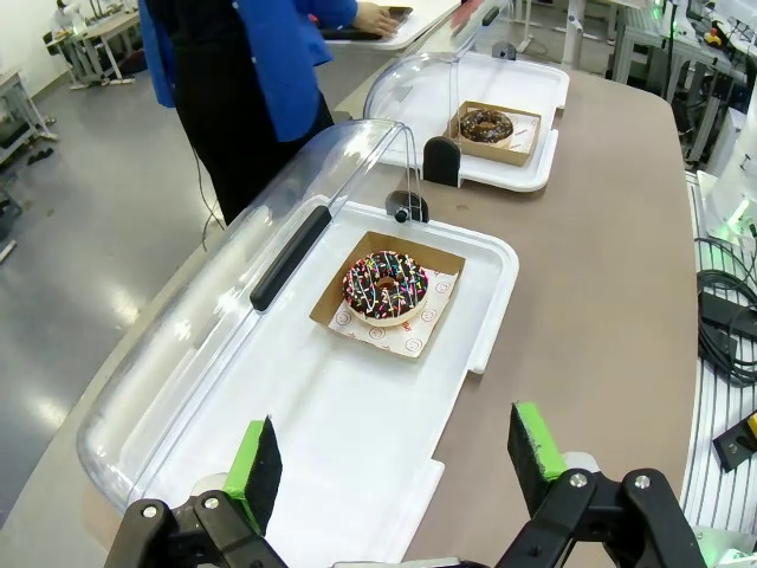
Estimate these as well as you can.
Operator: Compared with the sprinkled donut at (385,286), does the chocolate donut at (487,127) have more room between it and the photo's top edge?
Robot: no
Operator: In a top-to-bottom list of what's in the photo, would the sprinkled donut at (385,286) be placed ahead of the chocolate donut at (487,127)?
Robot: no
